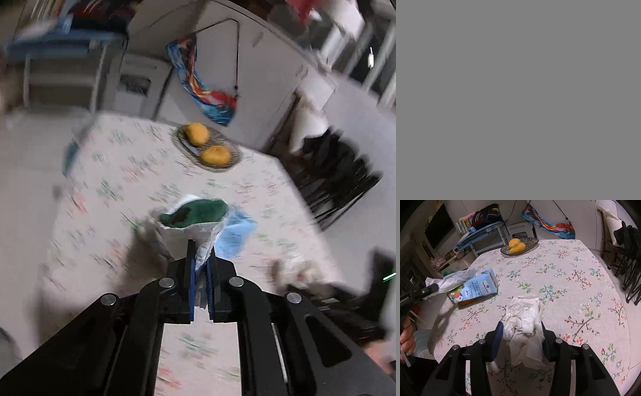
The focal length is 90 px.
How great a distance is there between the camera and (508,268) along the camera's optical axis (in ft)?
0.81

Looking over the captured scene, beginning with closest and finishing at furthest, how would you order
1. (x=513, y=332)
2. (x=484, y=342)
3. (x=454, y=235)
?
(x=484, y=342) → (x=513, y=332) → (x=454, y=235)

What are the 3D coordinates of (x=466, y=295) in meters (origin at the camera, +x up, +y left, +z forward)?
(0.013, 0.118, 0.176)

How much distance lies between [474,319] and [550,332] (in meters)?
0.15

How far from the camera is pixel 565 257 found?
0.685 ft

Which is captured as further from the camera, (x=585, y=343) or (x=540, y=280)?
(x=540, y=280)

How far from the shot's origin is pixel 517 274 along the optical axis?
0.22m

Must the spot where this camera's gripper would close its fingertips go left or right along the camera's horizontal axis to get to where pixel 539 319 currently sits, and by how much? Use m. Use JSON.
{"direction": "right", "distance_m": 0.020}

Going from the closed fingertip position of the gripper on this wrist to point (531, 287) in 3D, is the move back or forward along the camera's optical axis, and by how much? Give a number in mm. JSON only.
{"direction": "forward", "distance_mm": 48}

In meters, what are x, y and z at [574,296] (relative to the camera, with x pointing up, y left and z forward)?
(0.008, -0.091, 0.136)

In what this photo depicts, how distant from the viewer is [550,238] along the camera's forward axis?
87.2cm

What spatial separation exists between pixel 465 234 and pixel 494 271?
124.4 centimetres

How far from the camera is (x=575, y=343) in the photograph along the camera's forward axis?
9.5 cm

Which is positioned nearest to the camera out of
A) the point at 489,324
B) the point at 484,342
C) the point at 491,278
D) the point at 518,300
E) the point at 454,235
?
the point at 484,342

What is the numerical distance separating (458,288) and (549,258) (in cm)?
23.9

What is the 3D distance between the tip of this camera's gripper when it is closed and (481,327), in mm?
76

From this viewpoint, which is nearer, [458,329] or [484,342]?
[484,342]

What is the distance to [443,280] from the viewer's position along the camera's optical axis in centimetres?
14.6

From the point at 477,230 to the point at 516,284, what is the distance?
1.05 m

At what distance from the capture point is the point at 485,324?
15.4 cm

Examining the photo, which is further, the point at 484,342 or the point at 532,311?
the point at 532,311

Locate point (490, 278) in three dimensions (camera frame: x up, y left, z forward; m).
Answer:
(0.045, 0.060, 0.174)

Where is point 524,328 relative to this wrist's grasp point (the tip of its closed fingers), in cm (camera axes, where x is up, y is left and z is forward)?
(0.9, -0.3, -3.7)

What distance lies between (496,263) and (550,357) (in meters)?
0.31

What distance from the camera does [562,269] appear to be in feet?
0.61

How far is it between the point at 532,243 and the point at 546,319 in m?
0.28

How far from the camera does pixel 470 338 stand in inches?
5.69
